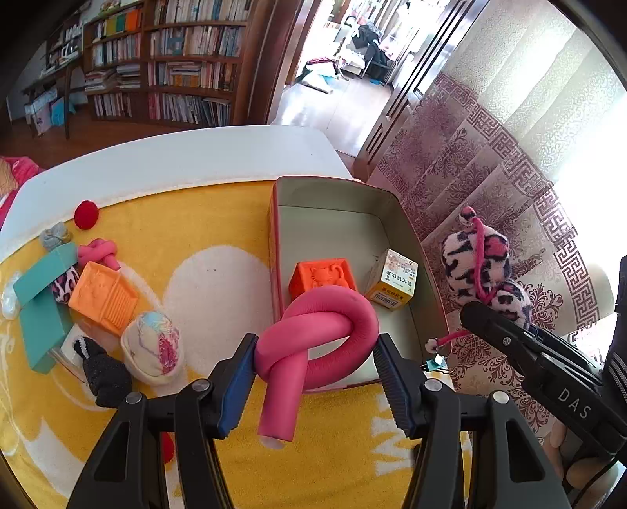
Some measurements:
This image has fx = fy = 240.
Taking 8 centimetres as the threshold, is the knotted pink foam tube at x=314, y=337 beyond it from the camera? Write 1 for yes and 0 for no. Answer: 1
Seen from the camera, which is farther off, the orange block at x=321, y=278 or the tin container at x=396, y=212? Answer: the tin container
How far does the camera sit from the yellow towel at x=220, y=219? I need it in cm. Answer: about 29.3 centimetres
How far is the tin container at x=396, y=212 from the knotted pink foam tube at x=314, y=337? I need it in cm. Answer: about 27.9 centimetres
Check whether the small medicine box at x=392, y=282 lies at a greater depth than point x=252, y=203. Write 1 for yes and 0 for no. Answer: 0
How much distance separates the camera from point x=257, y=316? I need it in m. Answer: about 0.250 metres
